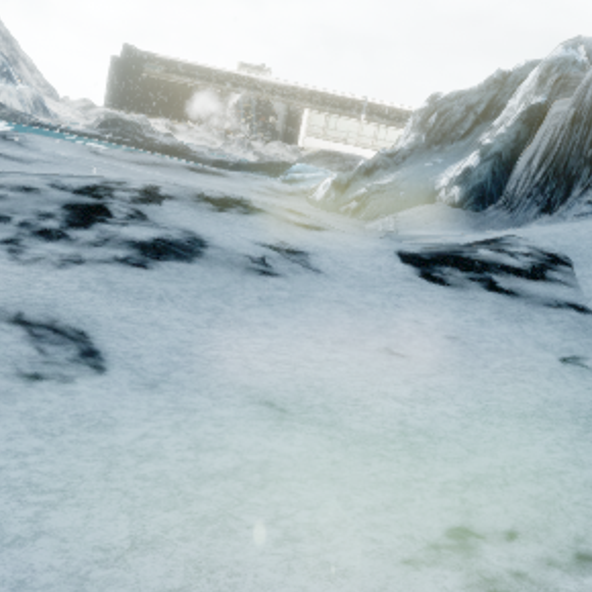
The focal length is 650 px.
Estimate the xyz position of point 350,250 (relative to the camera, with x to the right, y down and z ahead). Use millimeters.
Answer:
(524, -434, 6036)

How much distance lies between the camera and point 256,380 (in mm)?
2826

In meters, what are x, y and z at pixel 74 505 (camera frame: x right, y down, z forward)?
(-0.55, 0.53, 1.73)

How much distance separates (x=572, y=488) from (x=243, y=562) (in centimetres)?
127

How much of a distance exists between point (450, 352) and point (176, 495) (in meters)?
2.27

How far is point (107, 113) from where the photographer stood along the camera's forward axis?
31683 mm

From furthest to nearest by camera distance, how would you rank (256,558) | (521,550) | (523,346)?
(523,346), (521,550), (256,558)

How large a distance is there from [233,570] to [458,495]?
2.79 feet

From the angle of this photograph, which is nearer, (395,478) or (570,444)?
(395,478)

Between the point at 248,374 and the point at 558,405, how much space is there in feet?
4.96

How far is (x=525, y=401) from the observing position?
3121 mm

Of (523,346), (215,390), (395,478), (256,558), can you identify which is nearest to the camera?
(256,558)

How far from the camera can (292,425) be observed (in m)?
2.43

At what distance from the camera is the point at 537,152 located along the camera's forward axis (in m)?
10.0

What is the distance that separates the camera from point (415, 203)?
1216cm

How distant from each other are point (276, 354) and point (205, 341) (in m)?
0.35

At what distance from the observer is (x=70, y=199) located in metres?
5.27

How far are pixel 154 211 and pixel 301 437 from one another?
3.47 meters

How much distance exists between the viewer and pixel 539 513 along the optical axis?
202 cm

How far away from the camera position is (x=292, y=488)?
1973 mm

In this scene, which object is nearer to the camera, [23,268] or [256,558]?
[256,558]

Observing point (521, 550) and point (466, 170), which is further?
point (466, 170)

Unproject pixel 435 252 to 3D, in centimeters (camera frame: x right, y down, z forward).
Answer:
(136, -43, 616)
